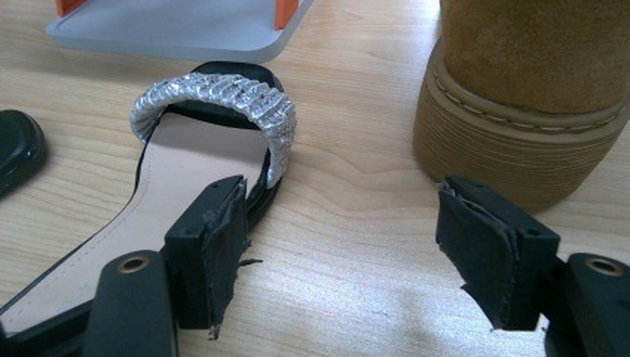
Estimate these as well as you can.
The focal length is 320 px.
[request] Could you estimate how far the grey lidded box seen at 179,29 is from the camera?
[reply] 0.279m
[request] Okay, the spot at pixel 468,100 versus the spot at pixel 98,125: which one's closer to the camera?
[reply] the spot at pixel 468,100
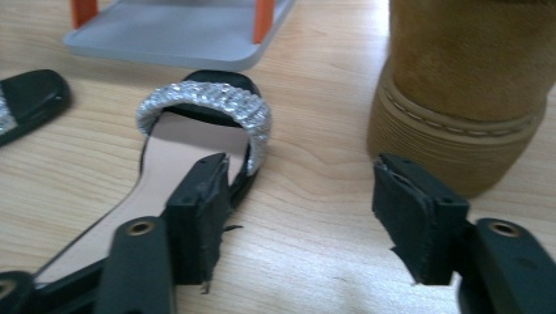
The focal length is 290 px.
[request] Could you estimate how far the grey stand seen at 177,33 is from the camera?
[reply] 0.308m
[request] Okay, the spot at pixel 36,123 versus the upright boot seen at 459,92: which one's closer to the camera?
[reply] the upright boot seen at 459,92
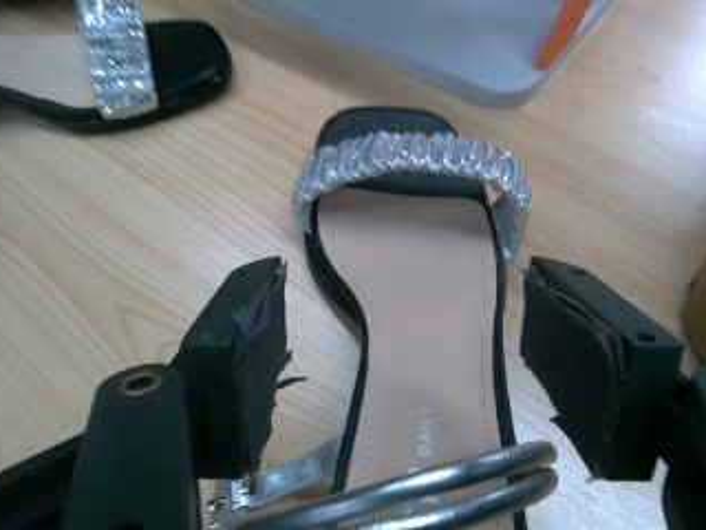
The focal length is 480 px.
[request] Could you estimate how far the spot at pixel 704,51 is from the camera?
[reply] 0.282m
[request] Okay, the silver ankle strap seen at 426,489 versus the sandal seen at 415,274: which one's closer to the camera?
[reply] the silver ankle strap
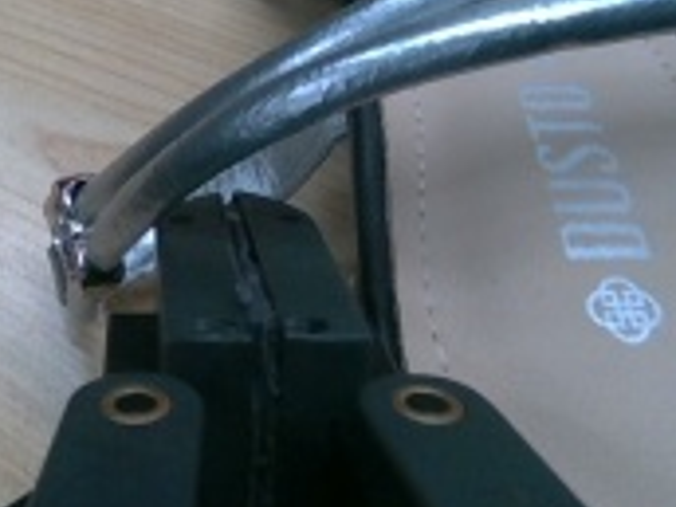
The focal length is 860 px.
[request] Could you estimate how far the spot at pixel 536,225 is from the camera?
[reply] 0.104m
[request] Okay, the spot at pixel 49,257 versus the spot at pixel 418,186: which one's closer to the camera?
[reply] the spot at pixel 418,186
